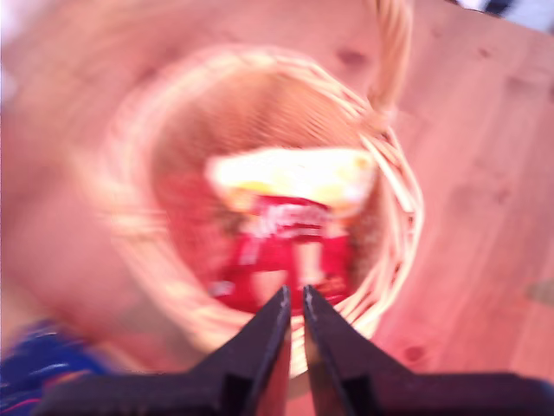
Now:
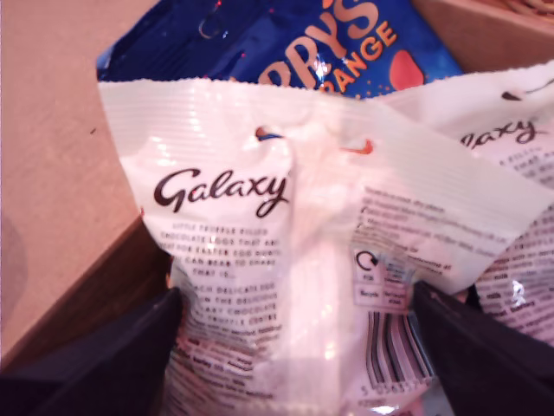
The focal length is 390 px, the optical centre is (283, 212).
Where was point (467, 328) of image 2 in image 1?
on the gripper
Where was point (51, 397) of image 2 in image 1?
on the gripper
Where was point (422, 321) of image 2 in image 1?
on the gripper
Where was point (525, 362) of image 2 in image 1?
on the gripper
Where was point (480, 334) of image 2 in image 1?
on the gripper
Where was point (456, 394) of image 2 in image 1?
on the gripper
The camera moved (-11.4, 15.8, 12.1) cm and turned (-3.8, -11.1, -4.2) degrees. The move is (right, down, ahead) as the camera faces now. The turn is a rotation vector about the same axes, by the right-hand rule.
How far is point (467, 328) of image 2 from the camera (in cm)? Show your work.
Match in image 1: it moves with the camera, so can't triangulate
Depth ≈ 10.0 cm
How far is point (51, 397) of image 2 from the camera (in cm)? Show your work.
Match in image 1: it moves with the camera, so can't triangulate
Depth ≈ 7.3 cm
